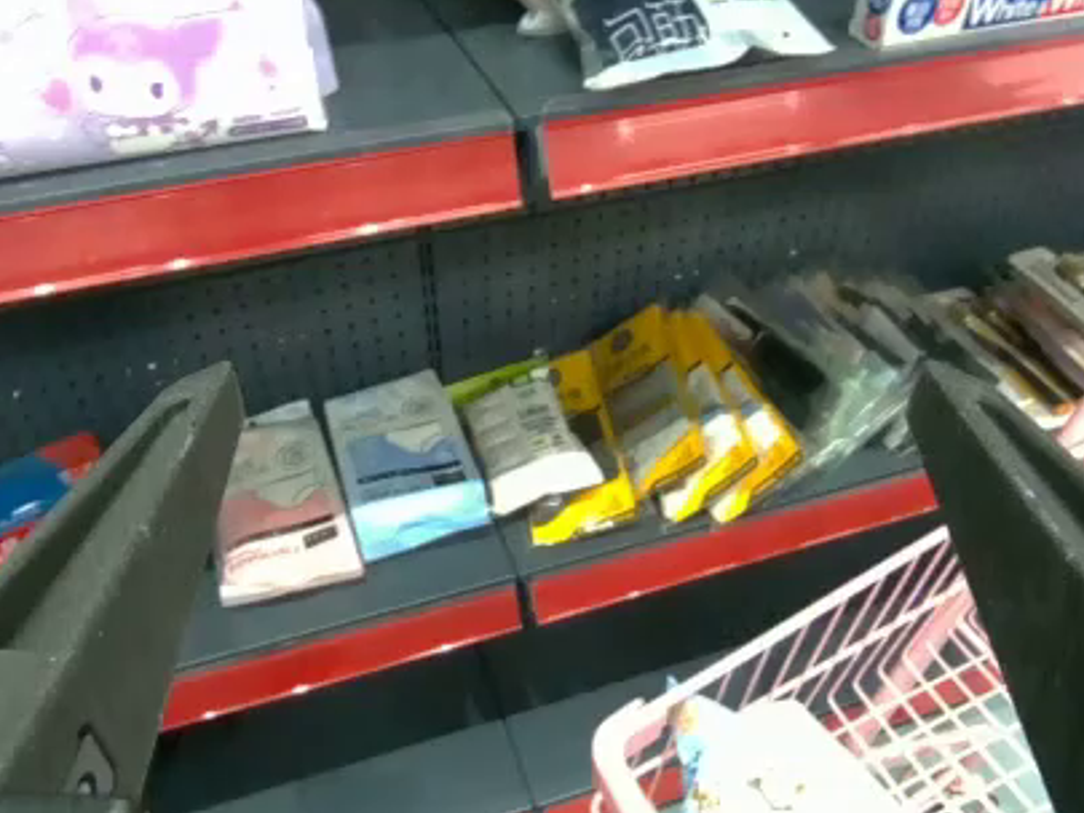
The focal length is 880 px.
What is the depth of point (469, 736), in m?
1.049
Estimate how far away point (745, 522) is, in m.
0.777
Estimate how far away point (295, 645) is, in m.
0.721
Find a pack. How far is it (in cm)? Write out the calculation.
Position in the image: (408, 466)
Edges: (342, 483), (468, 445)
Span in the image = sqrt((468 - 342)**2 + (483 - 445)**2) = 132 px
Physical span ~ 11.7 cm
Distance = focal length * physical span / span in the image = 880 * 11.7 / 132 = 78.0 cm
